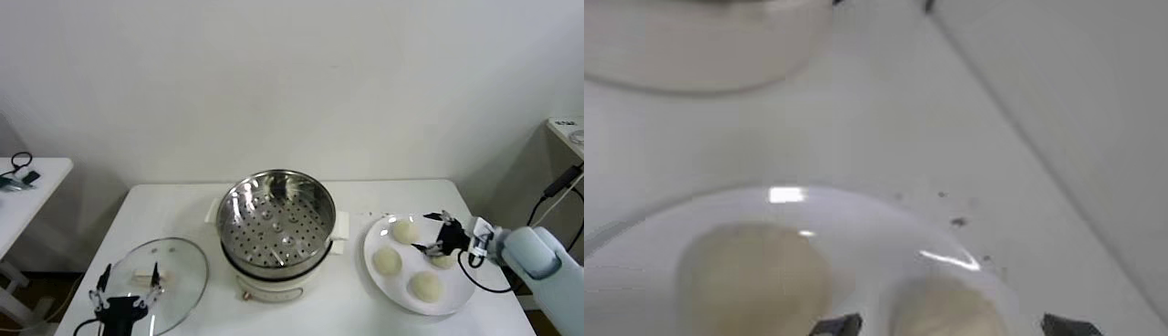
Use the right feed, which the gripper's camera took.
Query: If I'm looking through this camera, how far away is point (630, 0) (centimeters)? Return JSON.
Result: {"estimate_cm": 31.7}
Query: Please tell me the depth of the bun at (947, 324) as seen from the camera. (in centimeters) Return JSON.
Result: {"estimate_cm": 32.3}
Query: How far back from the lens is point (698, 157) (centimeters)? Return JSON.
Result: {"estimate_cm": 34.7}
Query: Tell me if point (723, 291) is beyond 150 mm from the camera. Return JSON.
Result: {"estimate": true}
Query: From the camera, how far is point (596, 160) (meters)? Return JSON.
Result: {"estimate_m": 0.325}
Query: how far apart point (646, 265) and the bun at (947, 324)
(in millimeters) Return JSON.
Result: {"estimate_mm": 192}
